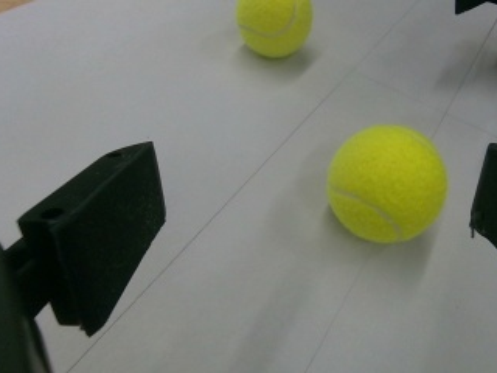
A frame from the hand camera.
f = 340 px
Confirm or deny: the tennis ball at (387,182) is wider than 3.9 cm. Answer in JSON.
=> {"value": true}
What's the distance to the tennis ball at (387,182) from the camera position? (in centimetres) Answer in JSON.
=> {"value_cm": 16.5}
